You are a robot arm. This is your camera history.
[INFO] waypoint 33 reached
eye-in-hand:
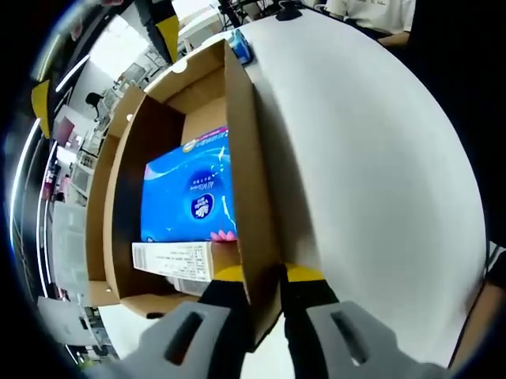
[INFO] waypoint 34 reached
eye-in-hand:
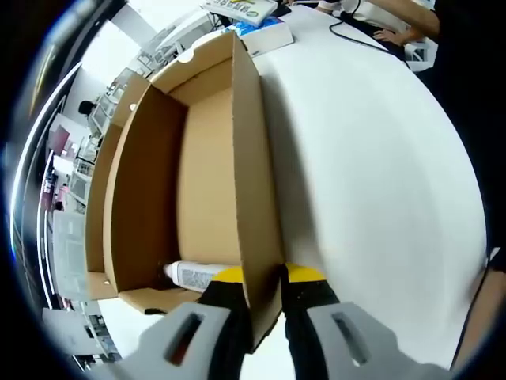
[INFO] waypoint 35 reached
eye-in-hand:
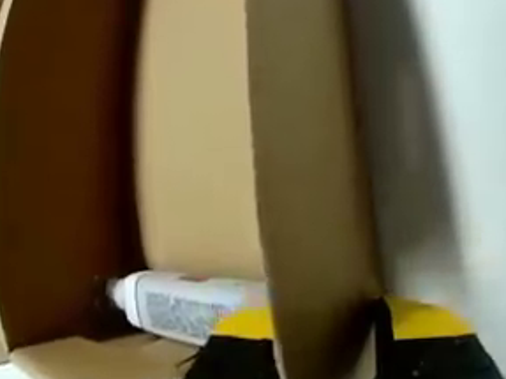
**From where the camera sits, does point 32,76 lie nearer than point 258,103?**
No.

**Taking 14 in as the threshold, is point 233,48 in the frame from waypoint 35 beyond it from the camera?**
No.

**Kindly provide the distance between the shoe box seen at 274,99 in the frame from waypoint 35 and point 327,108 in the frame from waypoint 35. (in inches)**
1.3

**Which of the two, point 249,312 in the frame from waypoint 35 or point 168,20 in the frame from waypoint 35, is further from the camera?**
point 168,20 in the frame from waypoint 35

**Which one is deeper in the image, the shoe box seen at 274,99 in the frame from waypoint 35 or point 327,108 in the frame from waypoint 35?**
point 327,108 in the frame from waypoint 35

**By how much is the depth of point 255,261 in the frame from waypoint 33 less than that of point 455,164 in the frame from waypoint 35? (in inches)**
1.4

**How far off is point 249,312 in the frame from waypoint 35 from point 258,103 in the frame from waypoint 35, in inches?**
2.3

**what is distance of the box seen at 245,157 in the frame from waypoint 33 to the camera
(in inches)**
4.6

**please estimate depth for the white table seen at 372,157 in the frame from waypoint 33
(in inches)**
5.6

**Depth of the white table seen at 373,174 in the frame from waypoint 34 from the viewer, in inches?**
5.3

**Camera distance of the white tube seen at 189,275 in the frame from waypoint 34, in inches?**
5.6

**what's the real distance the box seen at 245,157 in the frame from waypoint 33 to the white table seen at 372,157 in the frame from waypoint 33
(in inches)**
4.9

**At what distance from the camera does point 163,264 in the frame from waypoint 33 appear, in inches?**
4.4

